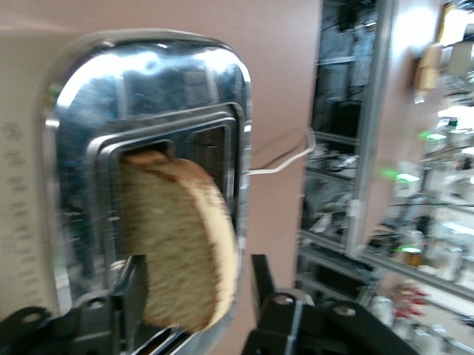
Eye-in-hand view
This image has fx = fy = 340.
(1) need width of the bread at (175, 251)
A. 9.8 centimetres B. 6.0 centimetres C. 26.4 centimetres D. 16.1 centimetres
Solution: B. 6.0 centimetres
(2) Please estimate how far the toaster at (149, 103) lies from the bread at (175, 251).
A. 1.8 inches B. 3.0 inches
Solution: B. 3.0 inches
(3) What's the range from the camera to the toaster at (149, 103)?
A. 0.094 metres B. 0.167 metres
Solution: B. 0.167 metres
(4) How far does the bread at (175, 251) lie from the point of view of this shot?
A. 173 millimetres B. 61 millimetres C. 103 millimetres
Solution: A. 173 millimetres
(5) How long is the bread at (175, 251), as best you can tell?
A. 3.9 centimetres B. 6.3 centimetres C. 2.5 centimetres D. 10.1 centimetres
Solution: D. 10.1 centimetres
